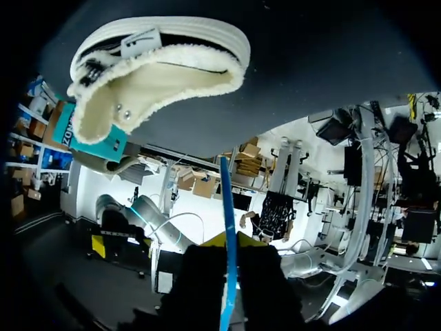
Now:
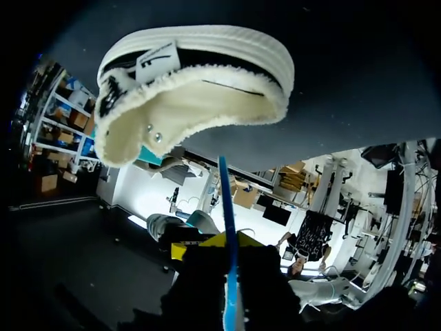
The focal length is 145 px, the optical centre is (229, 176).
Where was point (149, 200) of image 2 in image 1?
hidden
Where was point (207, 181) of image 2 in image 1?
[165, 176]
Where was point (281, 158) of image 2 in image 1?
[237, 137]
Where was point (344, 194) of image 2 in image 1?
[302, 173]
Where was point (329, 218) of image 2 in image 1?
[290, 197]
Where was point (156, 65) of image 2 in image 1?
[141, 44]
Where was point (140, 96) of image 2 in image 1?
[127, 66]
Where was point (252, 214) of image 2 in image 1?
[213, 204]
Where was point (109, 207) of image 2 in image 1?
[75, 220]
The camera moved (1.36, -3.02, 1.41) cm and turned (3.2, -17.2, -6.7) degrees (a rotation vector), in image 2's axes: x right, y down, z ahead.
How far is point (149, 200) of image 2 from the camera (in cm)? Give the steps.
Same point in image 1: hidden, so can't triangulate
Depth by eye ≈ 327.3 cm
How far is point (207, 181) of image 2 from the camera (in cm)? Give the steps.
Same point in image 1: (165, 176)
Lens distortion: too large to triangulate
Depth by eye ≈ 143.4 cm
